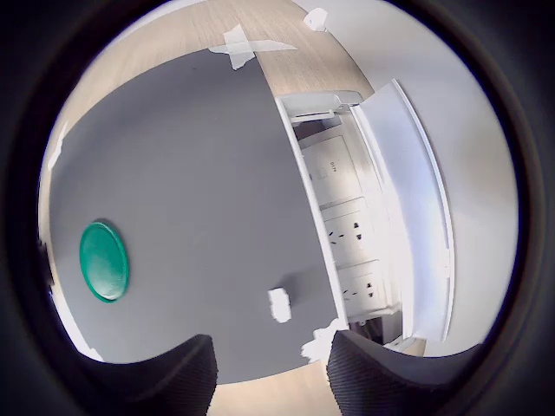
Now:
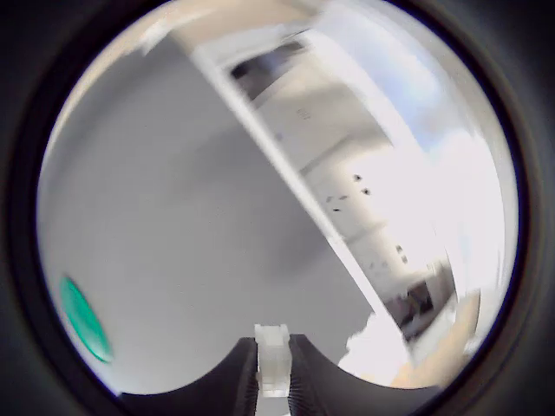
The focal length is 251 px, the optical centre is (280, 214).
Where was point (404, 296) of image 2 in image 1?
[362, 322]
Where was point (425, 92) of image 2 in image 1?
[422, 186]
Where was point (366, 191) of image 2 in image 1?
[359, 236]
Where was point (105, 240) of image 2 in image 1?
[174, 215]
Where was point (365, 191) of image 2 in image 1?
[359, 236]
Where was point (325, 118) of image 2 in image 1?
[348, 176]
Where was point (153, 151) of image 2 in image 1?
[235, 170]
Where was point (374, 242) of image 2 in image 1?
[352, 275]
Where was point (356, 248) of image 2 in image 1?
[340, 274]
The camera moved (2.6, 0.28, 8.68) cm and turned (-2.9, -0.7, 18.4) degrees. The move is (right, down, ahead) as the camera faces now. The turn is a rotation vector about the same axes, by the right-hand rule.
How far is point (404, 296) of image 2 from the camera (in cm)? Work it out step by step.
Same point in image 1: (362, 322)
Lens distortion: too large to triangulate
Depth by eye: about 24.7 cm
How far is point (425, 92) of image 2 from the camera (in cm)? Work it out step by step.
Same point in image 1: (422, 186)
Lens distortion: too large to triangulate
Depth by eye: about 10.8 cm
